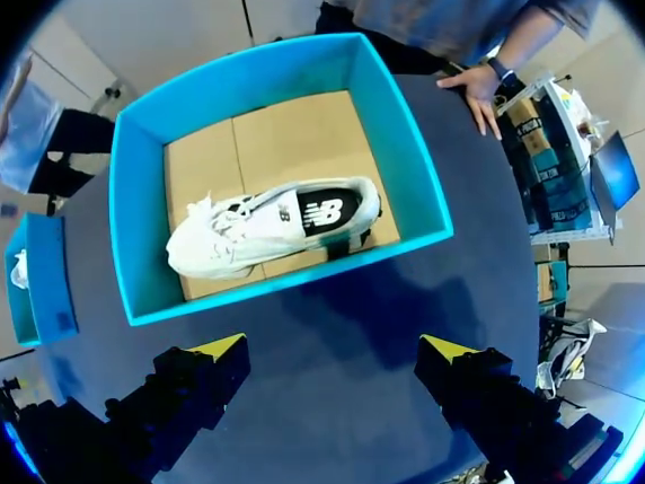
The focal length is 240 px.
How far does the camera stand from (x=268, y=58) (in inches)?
9.71

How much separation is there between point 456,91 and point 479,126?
0.10 m

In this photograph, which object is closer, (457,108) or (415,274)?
(415,274)

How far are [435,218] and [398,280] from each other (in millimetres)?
143

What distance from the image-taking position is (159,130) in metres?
0.30

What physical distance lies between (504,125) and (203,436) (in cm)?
172.5

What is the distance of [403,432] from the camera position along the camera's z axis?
32.7cm

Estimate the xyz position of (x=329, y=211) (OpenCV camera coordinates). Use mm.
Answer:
(9, -39, 303)

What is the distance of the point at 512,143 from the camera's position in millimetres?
897

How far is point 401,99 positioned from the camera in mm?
225

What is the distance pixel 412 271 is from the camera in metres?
0.35

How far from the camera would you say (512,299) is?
356 mm

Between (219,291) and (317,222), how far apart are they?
184 millimetres

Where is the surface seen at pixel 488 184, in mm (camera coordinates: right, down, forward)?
(322, -117, 371)

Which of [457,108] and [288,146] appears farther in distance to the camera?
[457,108]

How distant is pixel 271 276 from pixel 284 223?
0.13 m

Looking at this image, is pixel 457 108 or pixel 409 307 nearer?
pixel 409 307

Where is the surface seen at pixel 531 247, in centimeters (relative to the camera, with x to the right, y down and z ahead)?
(45.2, 0.6, 36.7)

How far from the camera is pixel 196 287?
0.33 m

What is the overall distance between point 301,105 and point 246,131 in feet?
0.34

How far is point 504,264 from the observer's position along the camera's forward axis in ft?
1.18
